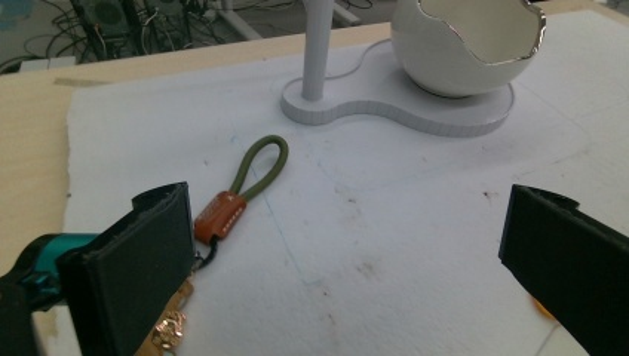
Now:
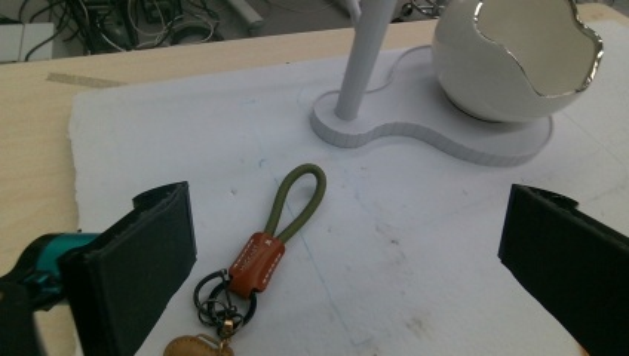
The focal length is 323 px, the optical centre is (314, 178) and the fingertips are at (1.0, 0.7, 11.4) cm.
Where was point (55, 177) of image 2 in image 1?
[53, 158]
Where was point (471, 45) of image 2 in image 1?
[419, 26]
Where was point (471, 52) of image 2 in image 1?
[418, 33]
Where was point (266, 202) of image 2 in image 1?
[234, 169]
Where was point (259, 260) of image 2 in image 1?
[222, 213]
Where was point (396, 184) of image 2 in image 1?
[358, 153]
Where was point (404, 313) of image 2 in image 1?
[355, 259]
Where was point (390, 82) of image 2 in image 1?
[356, 69]
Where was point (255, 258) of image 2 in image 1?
[218, 211]
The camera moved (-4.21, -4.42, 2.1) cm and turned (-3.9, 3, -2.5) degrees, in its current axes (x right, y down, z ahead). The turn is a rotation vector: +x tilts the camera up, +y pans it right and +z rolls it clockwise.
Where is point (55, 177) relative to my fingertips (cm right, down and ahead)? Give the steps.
Same point in image 1: (53, 158)
Lens distortion: small
Without the rotation = (53, 158) rotated by (3.9, -3, 2.5) degrees = (23, 122)
Parallax in y = 122 − 177 = -55 px
Pixels from centre = 122 − 178 = -56 px
Depth = (focal length × move down − pixels from centre × move ahead) / parallax = (323 × (-4.42) − (-56) × 2.1) / (-55) = (-1427.66 − (-117.6)) / (-55) = -1310.06 / (-55) = 23.8 cm
Right of the camera ≈ -19.3 cm
Down from the camera ≈ -0.1 cm
From the fingertips = (right, down, depth) − fingertips = (-19.3, -0.1, 23.8) − (1.0, 0.7, 11.4) = (-20.3, -0.8, 12.4) cm
Between the fingers? no
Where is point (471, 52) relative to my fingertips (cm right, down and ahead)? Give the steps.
Same point in image 1: (418, 33)
Lens distortion: small
Without the rotation = (418, 33) rotated by (3.9, -3, 2.5) degrees = (409, 13)
Parallax in x = 409 − 471 = -62 px
Pixels from centre = 409 − 314 = 95 px
Depth = (focal length × move right − pixels from centre × move ahead) / parallax = (323 × (-4.21) − 95 × 2.1) / (-62) = (-1359.83 − 199.5) / (-62) = -1559.33 / (-62) = 25.2 cm
Right of the camera = (x − centre x) × depth / focal length = (471 − 314) × 25.2 / 323 = 12.2 cm
Down from the camera = (y − centre y) × depth / focal length = (52 − 178) × 25.2 / 323 = -9.8 cm
From the fingertips = (right, down, depth) − fingertips = (12.2, -9.8, 25.2) − (1.0, 0.7, 11.4) = (11.2, -10.5, 13.8) cm
Between the fingers? no
